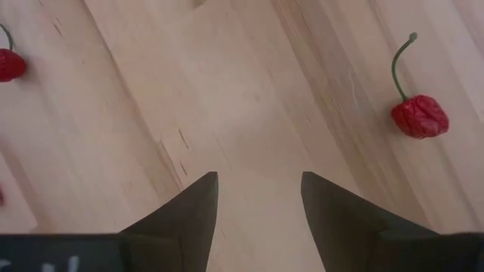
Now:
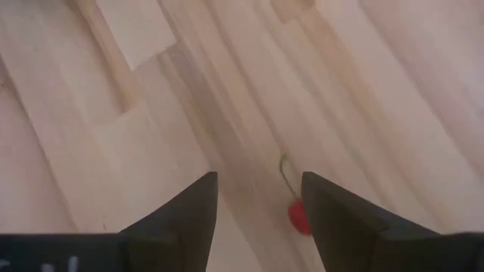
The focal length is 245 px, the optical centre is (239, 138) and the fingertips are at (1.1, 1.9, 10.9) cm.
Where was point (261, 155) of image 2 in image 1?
[366, 57]
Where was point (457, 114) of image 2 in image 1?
out of view
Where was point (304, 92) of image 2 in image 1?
out of view
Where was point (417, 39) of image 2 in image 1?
out of view
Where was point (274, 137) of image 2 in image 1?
[384, 36]
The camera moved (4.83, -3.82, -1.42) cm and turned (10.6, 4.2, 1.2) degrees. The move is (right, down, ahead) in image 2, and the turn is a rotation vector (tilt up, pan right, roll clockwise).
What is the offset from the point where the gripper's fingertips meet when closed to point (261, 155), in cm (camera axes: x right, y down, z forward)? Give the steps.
Match in image 1: (366, 57)
Lens distortion: small
With the camera's turn undone = (366, 57) rotated by (-10.6, -4.2, -1.2) degrees = (338, 104)
Shift in x = 338 - 261 = 77 px
Pixels from centre = 338 - 239 = 99 px
Depth = (focal length * move right - pixels from centre * move ahead) / shift = (245 * 4.83 - 99 * (-1.42)) / 77 = (1183.35 - (-140.58)) / 77 = 1323.93 / 77 = 17.2 cm
Right of the camera = (x - centre x) * depth / focal length = (261 - 239) * 17.2 / 245 = 1.5 cm
Down from the camera = (y - centre y) * depth / focal length = (155 - 138) * 17.2 / 245 = 1.2 cm
From the fingertips = (right, down, depth) - fingertips = (1.5, 1.2, 17.2) - (1.1, 1.9, 10.9) = (0.4, -0.7, 6.3) cm
Between the fingers? no
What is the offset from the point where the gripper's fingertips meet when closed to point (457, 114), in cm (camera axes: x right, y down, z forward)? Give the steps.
Match in image 1: out of view, so can't triangulate
Depth by eye ~ 15.3 cm
Right of the camera ~ 13.8 cm
Down from the camera ~ -1.5 cm
From the fingertips = (right, down, depth) - fingertips = (13.8, -1.5, 15.3) - (1.1, 1.9, 10.9) = (12.7, -3.4, 4.4) cm
Between the fingers? no
